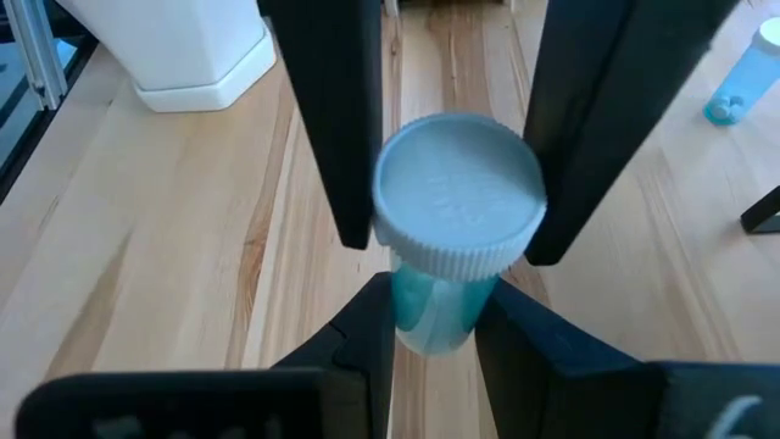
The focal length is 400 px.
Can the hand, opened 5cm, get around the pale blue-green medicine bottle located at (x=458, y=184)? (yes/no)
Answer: yes
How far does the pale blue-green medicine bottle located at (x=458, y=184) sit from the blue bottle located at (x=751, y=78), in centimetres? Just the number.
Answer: 28.0
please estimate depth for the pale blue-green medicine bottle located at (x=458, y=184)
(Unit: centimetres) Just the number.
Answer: 6.2
